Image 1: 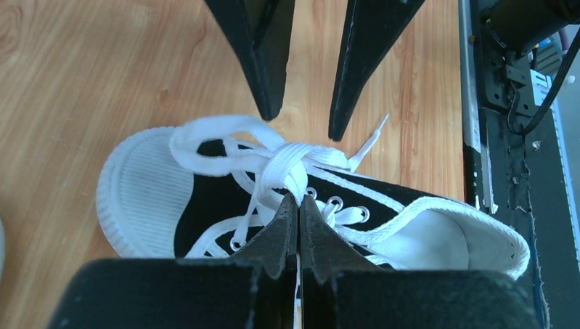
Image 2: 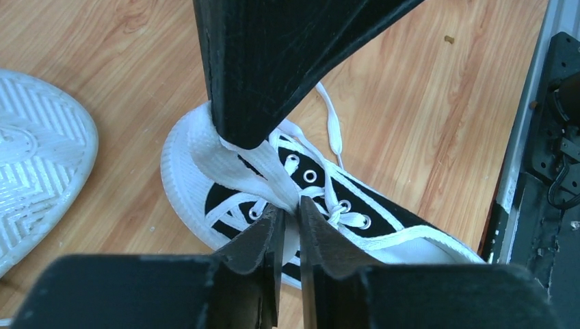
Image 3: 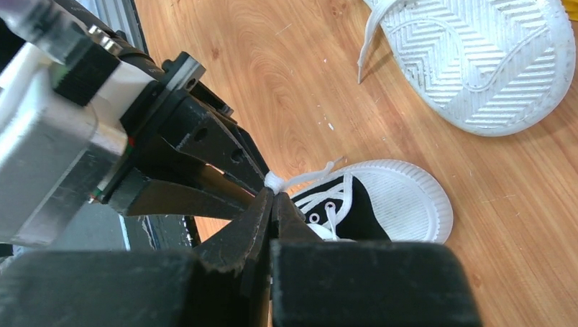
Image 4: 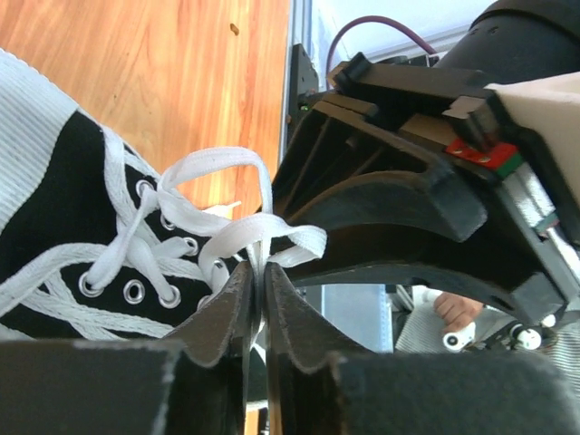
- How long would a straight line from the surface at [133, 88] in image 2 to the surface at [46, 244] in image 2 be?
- 12.5 cm
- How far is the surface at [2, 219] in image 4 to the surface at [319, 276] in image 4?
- 12.3 cm
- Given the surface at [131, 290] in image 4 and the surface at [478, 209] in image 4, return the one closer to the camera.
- The surface at [478, 209] in image 4
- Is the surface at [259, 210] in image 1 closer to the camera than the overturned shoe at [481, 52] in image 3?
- Yes
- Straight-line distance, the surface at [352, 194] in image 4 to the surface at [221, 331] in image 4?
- 6.4 cm
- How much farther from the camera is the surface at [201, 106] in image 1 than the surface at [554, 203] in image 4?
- 12.1 cm
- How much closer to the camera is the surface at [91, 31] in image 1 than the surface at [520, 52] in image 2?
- 12.3 cm
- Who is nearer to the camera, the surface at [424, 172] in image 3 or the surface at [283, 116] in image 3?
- The surface at [424, 172] in image 3
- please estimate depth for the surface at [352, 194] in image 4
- 12.6 cm
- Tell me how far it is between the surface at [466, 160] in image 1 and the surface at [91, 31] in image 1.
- 32.6 cm
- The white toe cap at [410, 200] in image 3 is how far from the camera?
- 22.5 cm
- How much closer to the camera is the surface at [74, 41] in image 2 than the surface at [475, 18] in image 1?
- 11.4 cm
